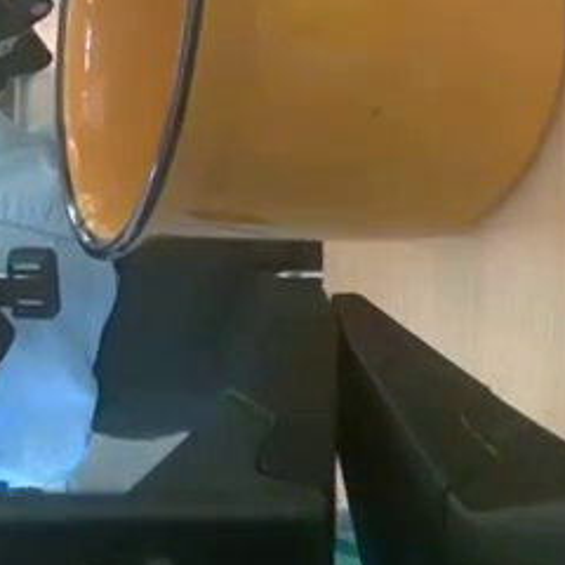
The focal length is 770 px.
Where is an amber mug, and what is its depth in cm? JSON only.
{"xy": [309, 52], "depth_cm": 14.0}
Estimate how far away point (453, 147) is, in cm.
16.7
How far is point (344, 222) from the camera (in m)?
0.173
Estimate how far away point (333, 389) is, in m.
0.076
